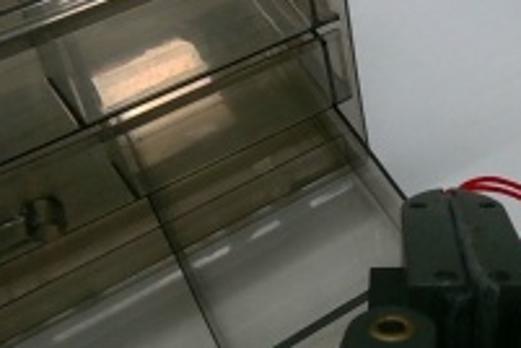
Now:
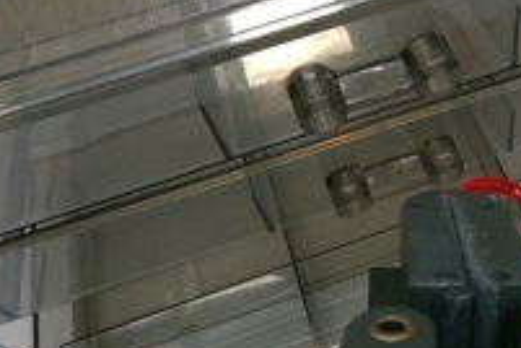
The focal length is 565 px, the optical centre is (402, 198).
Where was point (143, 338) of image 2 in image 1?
out of view
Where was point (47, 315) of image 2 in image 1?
out of view
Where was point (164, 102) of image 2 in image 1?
out of view
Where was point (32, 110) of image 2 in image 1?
out of view
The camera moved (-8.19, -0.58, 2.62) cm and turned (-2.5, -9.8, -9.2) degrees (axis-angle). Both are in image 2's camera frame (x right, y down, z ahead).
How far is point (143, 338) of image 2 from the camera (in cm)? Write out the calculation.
Same point in image 1: out of view, so can't triangulate
Estimated depth ≈ 18.2 cm
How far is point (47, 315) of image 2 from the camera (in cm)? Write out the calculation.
Same point in image 1: out of view, so can't triangulate
Estimated depth ≈ 16.2 cm
